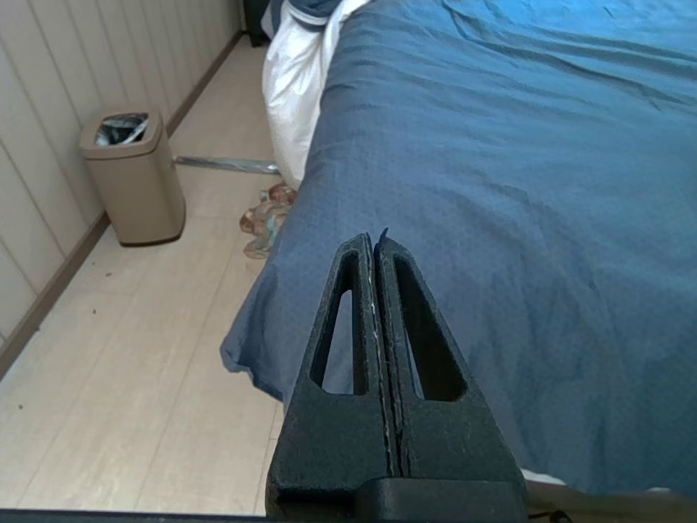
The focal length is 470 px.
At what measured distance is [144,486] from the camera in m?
0.762

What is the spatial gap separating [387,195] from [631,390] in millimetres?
249

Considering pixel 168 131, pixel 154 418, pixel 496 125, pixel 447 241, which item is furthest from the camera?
pixel 168 131

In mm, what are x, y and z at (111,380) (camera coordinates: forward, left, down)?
(893, 463, 232)

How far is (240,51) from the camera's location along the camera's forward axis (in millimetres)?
1933

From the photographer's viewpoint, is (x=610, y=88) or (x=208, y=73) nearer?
(x=610, y=88)

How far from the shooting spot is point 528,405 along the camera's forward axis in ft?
1.324

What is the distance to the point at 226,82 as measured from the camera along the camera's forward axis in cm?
175.2

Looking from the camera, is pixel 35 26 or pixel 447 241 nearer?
pixel 447 241

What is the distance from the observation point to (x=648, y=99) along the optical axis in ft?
1.806

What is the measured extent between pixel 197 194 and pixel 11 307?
533 millimetres

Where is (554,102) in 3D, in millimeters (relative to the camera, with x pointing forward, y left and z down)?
(534, -229, -177)

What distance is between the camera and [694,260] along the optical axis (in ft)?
1.232

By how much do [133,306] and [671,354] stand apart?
0.976 meters

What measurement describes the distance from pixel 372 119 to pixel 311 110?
0.458 meters

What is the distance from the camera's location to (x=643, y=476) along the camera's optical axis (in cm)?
41.6

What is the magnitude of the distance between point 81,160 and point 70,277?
27.7 cm

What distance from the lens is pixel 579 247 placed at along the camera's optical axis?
37.7cm

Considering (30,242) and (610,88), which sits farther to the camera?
(30,242)

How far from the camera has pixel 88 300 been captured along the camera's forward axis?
102.6cm

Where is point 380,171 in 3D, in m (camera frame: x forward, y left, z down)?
(0.422, -0.028, -0.080)

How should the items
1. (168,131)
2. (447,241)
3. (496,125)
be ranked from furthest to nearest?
(168,131)
(496,125)
(447,241)

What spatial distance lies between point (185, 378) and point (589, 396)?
0.737 meters
